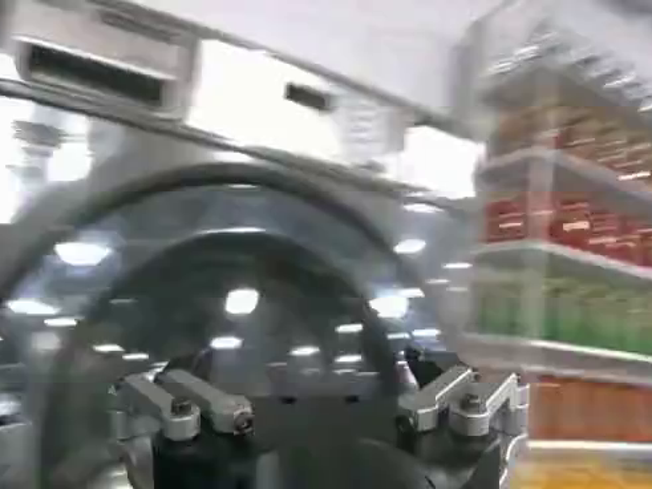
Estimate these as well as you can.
<question>Estimate the distance from the camera to point column 522, row 271. Roughly is fine.</question>
<answer>5 feet</answer>
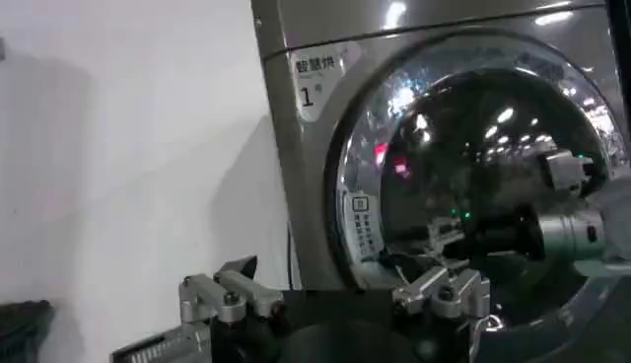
<question>Estimate the distance from the camera to point column 249, row 244. Roughly is fine.</question>
<answer>3 feet</answer>
